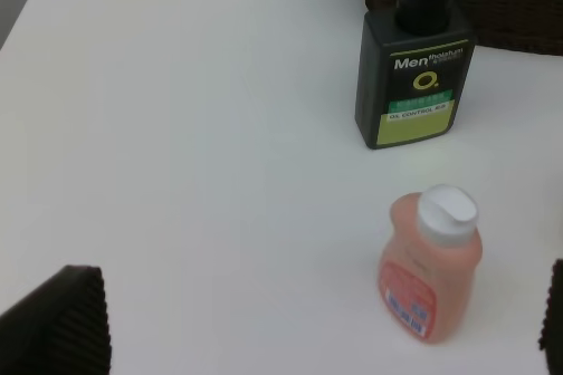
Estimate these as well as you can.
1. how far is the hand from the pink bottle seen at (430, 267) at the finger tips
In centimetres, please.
approx. 26.9 centimeters
